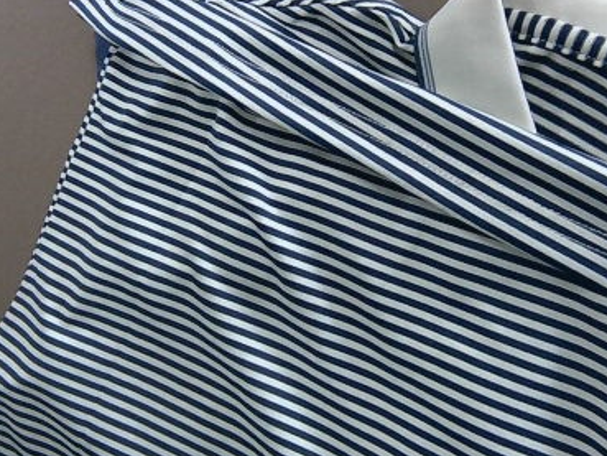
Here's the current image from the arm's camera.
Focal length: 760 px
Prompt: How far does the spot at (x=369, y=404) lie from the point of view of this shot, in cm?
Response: 32.1

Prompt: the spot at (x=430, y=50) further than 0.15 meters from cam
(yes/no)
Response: Yes

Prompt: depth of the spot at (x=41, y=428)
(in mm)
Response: 377

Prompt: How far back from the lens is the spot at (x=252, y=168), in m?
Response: 0.347

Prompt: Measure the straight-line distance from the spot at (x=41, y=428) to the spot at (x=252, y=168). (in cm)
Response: 16.6

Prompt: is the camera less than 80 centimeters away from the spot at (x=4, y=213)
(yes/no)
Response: Yes

